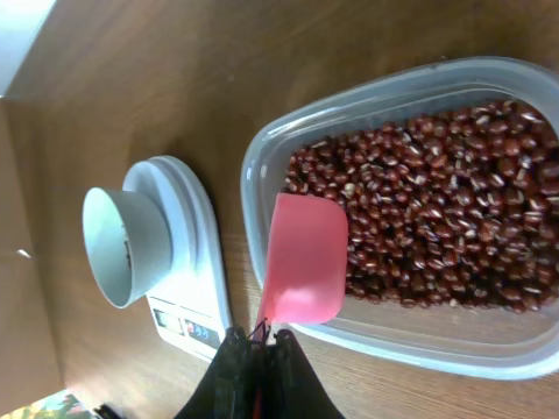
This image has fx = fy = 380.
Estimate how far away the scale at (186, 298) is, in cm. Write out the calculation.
Real size: about 22.1 cm
Edges: (159, 156), (201, 357)
Size in pixels = sqrt((201 - 159)^2 + (357 - 156)^2) = 205 px
Distance = focal length * real size / size in pixels = 380 * 22.1 / 205 = 41.0 cm
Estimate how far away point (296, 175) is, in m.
0.22
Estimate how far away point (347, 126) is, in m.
0.19
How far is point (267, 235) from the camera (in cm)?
21.9
